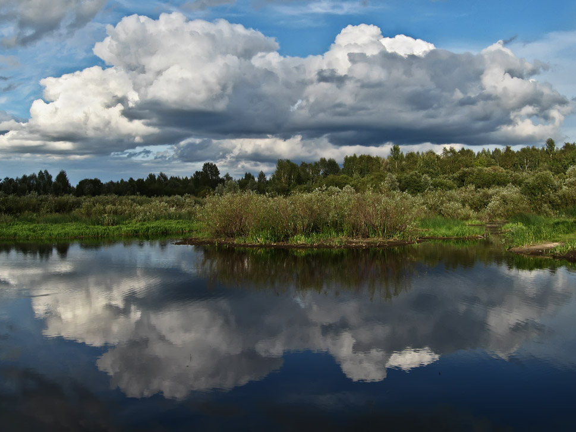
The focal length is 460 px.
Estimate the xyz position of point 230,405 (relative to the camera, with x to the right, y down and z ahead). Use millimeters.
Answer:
(-728, 2430, 5906)

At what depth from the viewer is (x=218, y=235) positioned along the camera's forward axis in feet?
83.8

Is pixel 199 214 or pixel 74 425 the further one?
pixel 199 214

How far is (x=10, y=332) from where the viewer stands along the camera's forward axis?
919 centimetres

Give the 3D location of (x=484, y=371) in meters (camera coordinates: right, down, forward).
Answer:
(2.94, 2.32, 6.75)

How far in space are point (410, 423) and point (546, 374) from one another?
2.72 meters

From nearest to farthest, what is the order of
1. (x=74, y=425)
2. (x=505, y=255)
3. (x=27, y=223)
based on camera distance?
(x=74, y=425) → (x=505, y=255) → (x=27, y=223)

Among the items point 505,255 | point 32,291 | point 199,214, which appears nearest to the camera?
point 32,291

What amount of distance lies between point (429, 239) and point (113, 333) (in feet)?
62.0

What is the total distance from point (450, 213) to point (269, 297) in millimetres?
24715

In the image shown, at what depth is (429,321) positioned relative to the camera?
9245 millimetres

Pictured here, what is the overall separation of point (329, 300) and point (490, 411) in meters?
5.82

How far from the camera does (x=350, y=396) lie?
6.07m

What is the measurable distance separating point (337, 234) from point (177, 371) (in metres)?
17.0

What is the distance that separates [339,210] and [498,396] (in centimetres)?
1744

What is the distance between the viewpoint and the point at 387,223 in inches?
913

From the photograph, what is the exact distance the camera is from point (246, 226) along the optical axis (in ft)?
79.7

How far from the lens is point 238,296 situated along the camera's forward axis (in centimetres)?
1189

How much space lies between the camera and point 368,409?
225 inches

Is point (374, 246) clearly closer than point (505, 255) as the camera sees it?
No

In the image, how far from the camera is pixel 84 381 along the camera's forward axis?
22.0 feet

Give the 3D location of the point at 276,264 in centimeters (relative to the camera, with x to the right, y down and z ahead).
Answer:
(-43, 181, 1701)

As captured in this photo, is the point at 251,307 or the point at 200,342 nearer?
the point at 200,342
